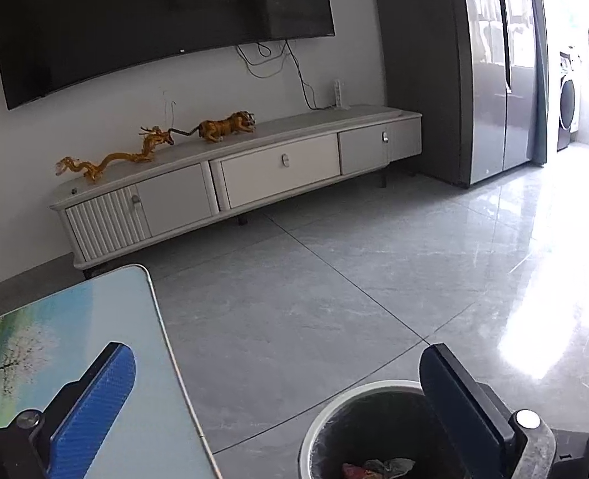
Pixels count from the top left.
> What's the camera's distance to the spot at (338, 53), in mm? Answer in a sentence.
The image puts the spot at (338, 53) at a depth of 1683 mm.
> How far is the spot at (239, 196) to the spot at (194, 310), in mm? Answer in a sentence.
As the crow flies, the spot at (239, 196) to the spot at (194, 310) is 535 mm.
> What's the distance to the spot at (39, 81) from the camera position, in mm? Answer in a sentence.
From the lens, the spot at (39, 81) is about 976 mm away.
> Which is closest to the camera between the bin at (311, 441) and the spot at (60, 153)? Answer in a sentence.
Between the bin at (311, 441) and the spot at (60, 153), the one that comes first in depth is the bin at (311, 441).
